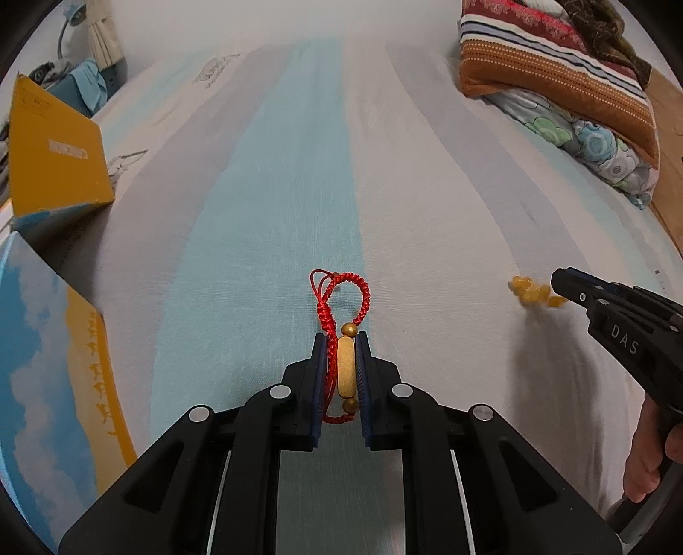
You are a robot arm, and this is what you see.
Tell me the distance from the viewpoint to the spot at pixel 360,176.
A: 0.262 metres B: 0.409 metres
Answer: A
Compute the depth of the yellow beads at 529,293 in camera coordinates.
A: 0.400 metres B: 0.185 metres
Answer: B
For this image, is the camera closer to the spot at pixel 491,83 or not, when compared with the spot at pixel 410,220?
A: Yes B: No
Answer: B
In this photo, does the striped bed sheet at 278,192 lie less than 0.11 metres from the point the shot was taken from?
A: No B: Yes
Answer: A
